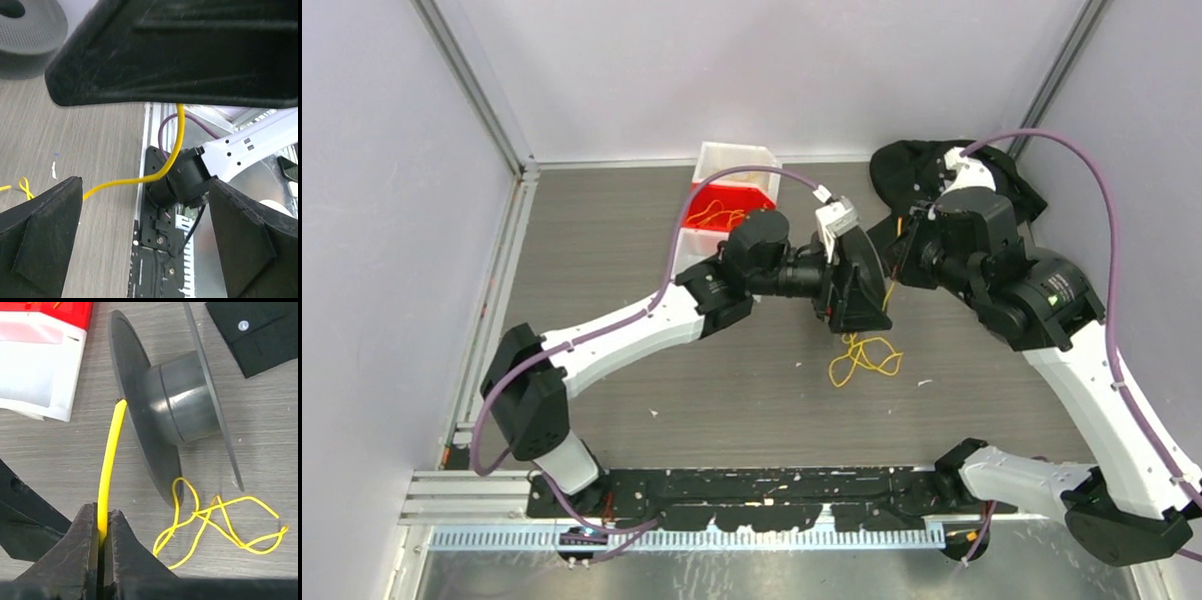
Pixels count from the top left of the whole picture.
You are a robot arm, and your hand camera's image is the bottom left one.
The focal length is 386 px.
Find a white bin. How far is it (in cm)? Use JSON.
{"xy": [5, 368], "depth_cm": 56.8}
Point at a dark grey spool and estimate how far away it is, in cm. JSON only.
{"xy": [174, 399], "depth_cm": 33.6}
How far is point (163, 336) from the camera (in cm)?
49.0
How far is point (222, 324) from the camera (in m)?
0.46
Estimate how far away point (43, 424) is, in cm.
54.1
